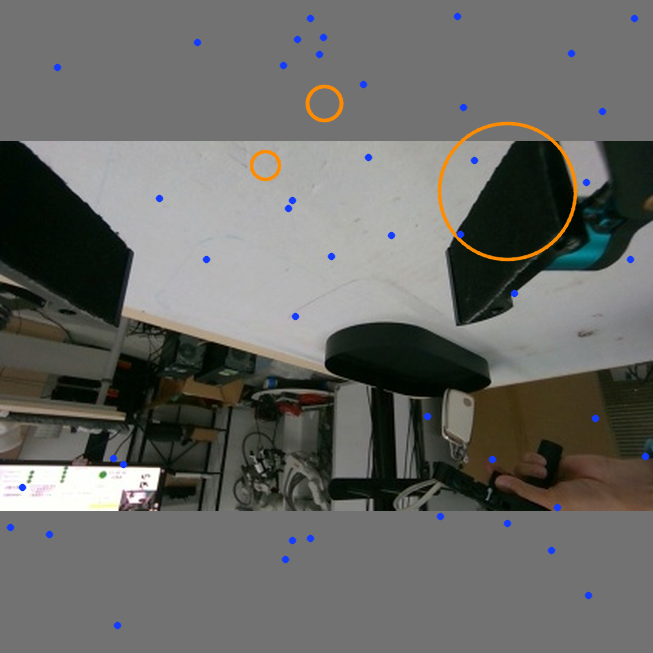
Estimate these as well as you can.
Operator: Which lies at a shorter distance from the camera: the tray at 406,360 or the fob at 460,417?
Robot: the fob
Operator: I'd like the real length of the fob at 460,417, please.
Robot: 8.3 cm
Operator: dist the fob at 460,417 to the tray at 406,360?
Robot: 13.0 cm
